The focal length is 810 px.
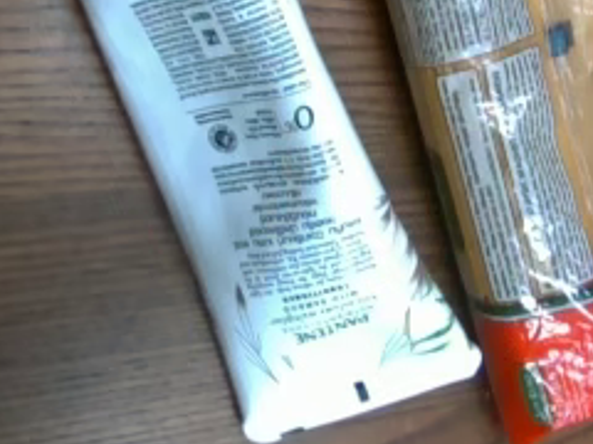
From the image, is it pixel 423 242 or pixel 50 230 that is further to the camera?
pixel 423 242

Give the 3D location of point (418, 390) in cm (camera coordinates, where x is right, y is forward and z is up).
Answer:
(3.7, 24.7, -5.1)

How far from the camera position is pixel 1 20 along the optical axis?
0.21 metres

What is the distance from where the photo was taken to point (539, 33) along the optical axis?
22.8cm

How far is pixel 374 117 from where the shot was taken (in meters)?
0.25

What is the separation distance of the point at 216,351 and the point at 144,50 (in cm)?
10.1

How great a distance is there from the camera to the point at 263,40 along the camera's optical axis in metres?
0.19

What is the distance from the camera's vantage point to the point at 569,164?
242 mm

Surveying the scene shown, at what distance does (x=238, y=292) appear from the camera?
22.9 cm

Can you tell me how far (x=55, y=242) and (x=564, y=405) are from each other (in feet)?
0.55

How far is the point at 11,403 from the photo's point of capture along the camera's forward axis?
0.23 meters

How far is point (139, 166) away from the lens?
23.1 cm

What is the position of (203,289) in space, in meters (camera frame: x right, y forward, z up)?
(-0.028, 0.237, -0.020)

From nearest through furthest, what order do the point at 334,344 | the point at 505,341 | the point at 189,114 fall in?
the point at 189,114 < the point at 334,344 < the point at 505,341

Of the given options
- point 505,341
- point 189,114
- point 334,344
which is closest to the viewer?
point 189,114

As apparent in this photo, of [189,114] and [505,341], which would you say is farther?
[505,341]

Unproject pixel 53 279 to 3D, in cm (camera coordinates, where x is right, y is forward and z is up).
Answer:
(-7.0, 23.0, -1.7)

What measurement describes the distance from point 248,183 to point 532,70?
89 mm

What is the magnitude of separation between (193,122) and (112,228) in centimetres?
4.6

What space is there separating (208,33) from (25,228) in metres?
0.08

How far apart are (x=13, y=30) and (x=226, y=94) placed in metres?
0.06

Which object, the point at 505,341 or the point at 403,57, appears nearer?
the point at 403,57

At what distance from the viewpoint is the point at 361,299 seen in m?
0.22
